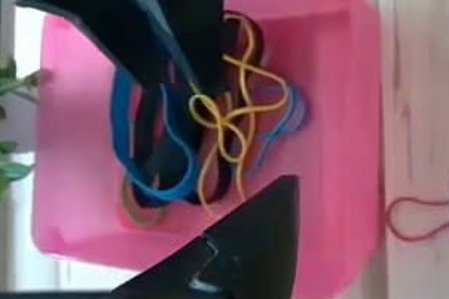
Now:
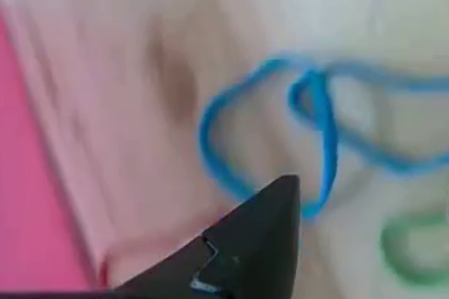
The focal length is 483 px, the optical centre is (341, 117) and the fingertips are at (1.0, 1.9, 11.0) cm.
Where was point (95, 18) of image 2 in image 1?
[444, 48]
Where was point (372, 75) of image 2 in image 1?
out of view
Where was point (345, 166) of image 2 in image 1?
out of view
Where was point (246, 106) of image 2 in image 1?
out of view
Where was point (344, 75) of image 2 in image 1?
out of view
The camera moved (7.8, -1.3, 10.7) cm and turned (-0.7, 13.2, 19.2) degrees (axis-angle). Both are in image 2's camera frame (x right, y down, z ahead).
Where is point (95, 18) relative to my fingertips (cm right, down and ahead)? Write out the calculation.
In image 1: (444, 48)
Lens distortion: small
Corrected for the turn = (444, 48) rotated by (0.7, -13.2, -19.2) degrees = (305, 32)
Shift in x = 305 - 95 = 210 px
Pixels from centre = 305 - 341 = -36 px
Depth = (focal length * move right - pixels from centre * move ahead) / shift = (483 * 7.8 - (-36) * 10.7) / 210 = (3767.4 - (-385.2)) / 210 = 4152.6 / 210 = 19.8 cm
Right of the camera = (x - centre x) * depth / focal length = (95 - 341) * 19.8 / 483 = -10.1 cm
Down from the camera = (y - centre y) * depth / focal length = (18 - 117) * 19.8 / 483 = -4.1 cm
Offset = (right, down, depth) - fingertips = (-10.1, -4.1, 19.8) - (1.0, 1.9, 11.0) = (-11.1, -6.0, 8.8) cm
Between the fingers? no
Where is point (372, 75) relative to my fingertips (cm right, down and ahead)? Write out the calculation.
In image 1: out of view, so can't triangulate
Depth by eye ≈ 17.6 cm
Right of the camera = (x - centre x) * depth / focal length = (372 - 341) * 17.6 / 483 = 1.1 cm
Down from the camera = (y - centre y) * depth / focal length = (75 - 117) * 17.6 / 483 = -1.5 cm
Offset = (right, down, depth) - fingertips = (1.1, -1.5, 17.6) - (1.0, 1.9, 11.0) = (0.1, -3.4, 6.6) cm
Between the fingers? no
